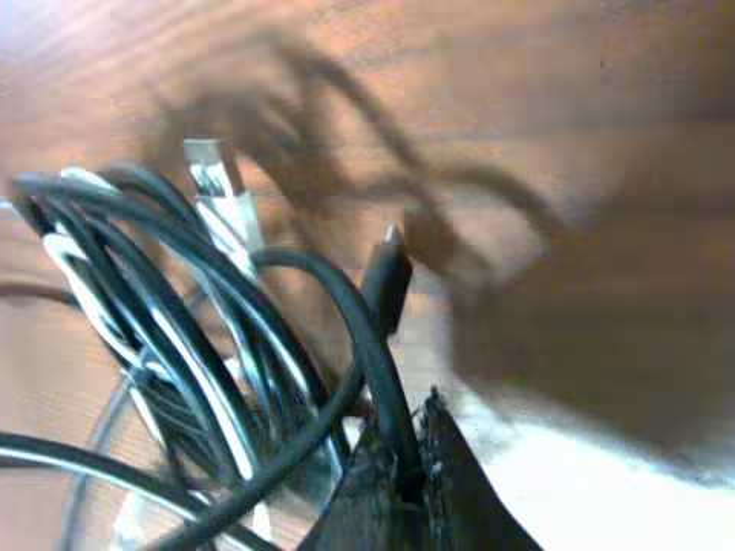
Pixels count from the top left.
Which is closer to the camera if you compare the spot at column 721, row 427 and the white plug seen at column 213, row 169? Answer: spot at column 721, row 427
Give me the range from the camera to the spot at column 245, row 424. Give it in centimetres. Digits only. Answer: 12.5
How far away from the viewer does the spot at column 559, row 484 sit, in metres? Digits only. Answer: 0.101
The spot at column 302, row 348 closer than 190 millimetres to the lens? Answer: yes
